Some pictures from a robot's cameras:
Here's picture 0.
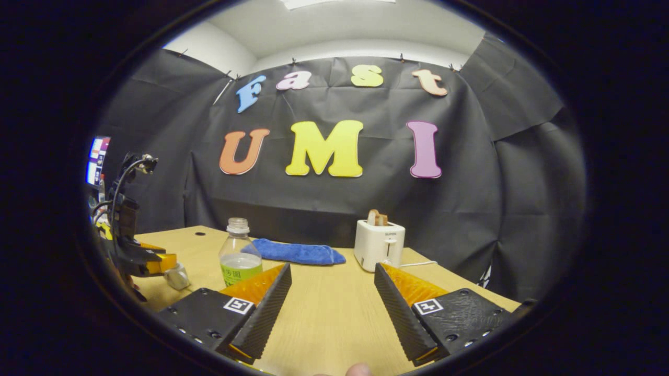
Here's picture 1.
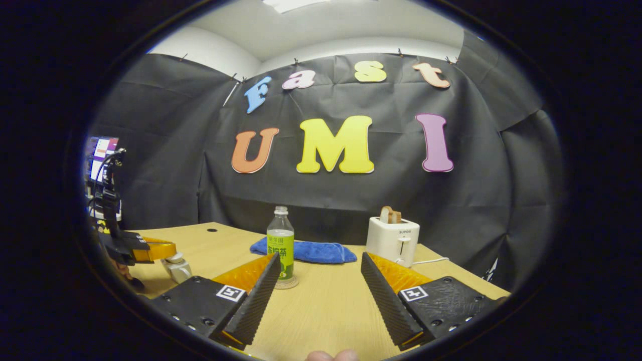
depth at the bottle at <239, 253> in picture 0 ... 7 inches
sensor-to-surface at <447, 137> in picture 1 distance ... 21 inches
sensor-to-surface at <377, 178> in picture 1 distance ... 25 inches
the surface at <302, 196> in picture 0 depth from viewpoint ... 29 inches
